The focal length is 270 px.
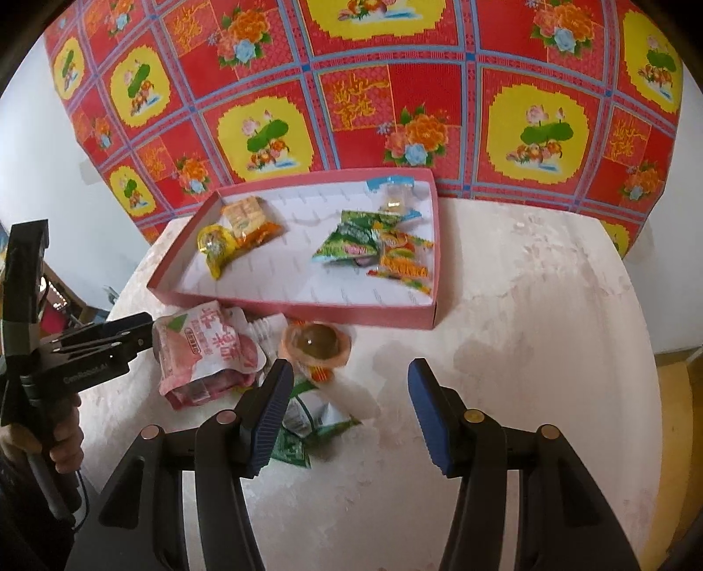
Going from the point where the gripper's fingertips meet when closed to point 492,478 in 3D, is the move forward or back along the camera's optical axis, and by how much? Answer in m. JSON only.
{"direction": "back", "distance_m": 0.081}

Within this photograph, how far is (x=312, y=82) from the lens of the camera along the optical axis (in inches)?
7.76

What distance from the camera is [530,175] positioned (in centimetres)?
22.3

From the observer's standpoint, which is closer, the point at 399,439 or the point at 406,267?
the point at 399,439

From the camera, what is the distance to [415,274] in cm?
19.2

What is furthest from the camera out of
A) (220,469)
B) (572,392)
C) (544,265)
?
(544,265)

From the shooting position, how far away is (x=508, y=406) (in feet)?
0.463

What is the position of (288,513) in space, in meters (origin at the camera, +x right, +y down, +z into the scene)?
(-0.040, 0.137, 0.124)

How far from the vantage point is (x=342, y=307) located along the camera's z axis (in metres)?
0.174

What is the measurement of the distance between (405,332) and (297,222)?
0.562 ft

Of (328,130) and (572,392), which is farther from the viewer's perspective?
(328,130)

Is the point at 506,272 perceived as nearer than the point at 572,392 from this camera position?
No

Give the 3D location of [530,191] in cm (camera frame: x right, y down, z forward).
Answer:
(20.1, -11.5, 23.9)

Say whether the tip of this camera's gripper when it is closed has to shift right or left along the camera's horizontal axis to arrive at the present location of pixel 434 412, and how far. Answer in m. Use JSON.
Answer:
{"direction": "right", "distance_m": 0.026}

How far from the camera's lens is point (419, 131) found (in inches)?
8.82

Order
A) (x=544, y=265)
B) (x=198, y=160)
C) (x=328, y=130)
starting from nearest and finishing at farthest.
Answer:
(x=544, y=265) < (x=328, y=130) < (x=198, y=160)

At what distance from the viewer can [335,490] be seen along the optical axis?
0.431 feet

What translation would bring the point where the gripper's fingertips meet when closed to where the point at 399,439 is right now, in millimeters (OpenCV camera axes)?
(28, 51, 16)

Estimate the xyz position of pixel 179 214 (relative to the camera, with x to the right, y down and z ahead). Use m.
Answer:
(-0.289, -0.134, 0.372)

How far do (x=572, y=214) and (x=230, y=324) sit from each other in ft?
1.195

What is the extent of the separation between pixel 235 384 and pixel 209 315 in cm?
5.4

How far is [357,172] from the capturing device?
0.900 feet

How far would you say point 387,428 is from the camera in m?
0.151

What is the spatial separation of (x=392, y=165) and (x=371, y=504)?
0.976ft

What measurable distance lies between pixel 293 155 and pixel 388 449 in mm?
294

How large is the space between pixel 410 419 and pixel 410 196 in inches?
7.88

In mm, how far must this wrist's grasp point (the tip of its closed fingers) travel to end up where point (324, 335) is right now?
53
